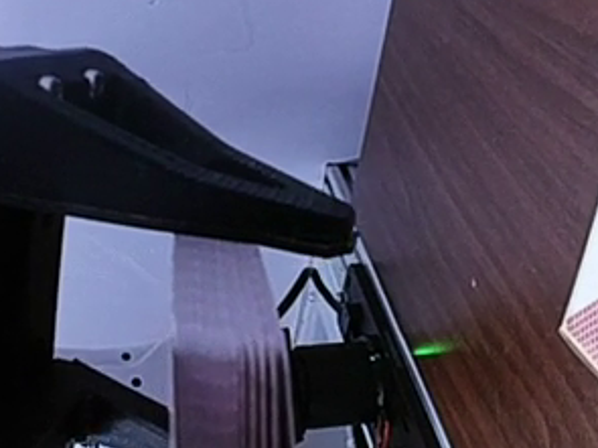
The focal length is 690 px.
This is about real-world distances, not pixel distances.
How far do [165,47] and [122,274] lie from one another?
243 millimetres

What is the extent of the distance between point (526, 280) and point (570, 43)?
117mm

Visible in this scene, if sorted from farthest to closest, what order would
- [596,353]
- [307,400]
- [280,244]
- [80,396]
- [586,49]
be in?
[307,400] → [586,49] → [596,353] → [80,396] → [280,244]

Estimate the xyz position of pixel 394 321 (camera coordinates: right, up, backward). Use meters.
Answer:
(0.069, -0.072, -0.498)

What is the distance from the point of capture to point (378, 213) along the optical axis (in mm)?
524

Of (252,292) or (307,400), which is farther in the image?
(307,400)

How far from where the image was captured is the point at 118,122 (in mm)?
152

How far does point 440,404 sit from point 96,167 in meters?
0.355

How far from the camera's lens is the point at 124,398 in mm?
179

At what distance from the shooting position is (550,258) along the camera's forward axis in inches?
11.97

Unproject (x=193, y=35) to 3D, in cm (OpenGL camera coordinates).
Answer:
(-8.5, 15.0, -53.2)

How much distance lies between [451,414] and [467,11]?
0.793ft

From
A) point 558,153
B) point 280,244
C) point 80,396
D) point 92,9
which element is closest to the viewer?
point 280,244

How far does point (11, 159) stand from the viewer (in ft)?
0.361

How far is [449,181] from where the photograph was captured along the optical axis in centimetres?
40.6

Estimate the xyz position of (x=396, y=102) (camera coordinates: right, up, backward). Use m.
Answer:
(0.069, 0.086, -0.481)

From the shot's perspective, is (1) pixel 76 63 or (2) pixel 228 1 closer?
(1) pixel 76 63

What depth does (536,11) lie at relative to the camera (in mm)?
301

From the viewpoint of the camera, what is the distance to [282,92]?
578 millimetres

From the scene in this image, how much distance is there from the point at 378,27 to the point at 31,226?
43.6 cm

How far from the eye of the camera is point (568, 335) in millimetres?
258

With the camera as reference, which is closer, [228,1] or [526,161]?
[526,161]

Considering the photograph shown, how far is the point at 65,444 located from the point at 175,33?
1.386 feet
